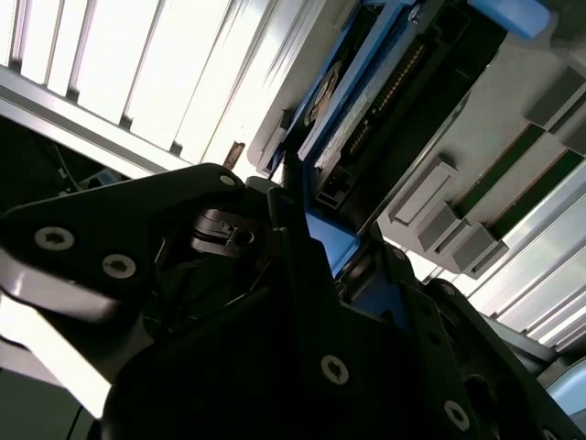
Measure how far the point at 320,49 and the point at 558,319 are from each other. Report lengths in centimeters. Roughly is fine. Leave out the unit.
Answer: 32
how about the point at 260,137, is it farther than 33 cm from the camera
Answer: No
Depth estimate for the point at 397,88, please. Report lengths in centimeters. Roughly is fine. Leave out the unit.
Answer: 11
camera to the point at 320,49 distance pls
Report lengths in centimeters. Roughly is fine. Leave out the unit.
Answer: 23
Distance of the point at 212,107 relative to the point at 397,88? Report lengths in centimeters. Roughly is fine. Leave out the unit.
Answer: 17
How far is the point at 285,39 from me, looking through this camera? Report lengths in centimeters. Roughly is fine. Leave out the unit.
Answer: 23
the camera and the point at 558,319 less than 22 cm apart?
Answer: No
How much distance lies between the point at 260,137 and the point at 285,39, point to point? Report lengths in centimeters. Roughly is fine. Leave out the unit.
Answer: 7
